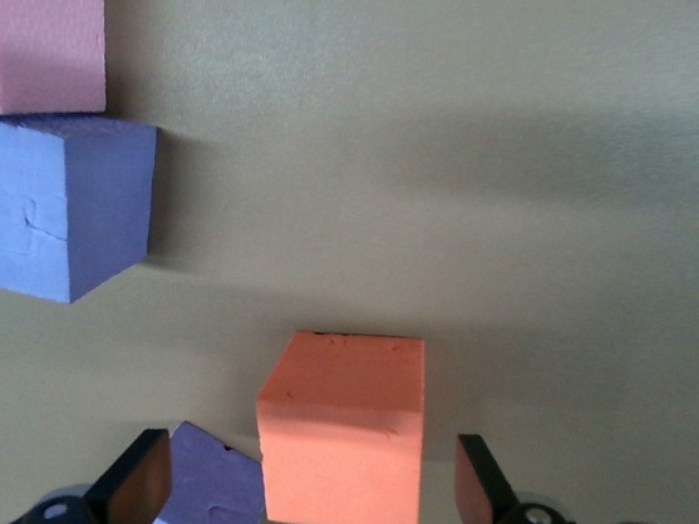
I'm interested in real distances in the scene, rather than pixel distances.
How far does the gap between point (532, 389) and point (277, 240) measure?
0.456 feet

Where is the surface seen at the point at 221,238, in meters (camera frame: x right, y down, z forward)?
(-0.059, -0.011, 0.225)

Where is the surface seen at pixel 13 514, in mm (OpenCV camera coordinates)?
(-213, 160, 298)

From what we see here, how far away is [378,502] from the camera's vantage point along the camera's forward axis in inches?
7.36

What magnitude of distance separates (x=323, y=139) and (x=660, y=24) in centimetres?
13.2

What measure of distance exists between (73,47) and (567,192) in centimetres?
20.3

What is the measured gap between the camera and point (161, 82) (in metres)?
0.207

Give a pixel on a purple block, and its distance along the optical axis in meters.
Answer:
(202, 489), 0.232 meters

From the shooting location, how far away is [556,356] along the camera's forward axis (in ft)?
0.732

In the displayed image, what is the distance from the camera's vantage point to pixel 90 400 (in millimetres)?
263

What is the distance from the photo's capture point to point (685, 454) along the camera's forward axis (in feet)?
0.756

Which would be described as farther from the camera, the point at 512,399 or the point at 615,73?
the point at 512,399

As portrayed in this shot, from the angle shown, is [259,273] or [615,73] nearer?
[615,73]

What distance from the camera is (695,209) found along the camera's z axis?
0.197m

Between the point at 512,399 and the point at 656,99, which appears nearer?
the point at 656,99

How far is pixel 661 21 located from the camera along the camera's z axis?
179 mm

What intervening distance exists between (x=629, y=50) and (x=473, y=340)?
0.431ft

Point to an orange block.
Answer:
(340, 434)

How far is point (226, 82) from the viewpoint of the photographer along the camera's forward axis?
204mm
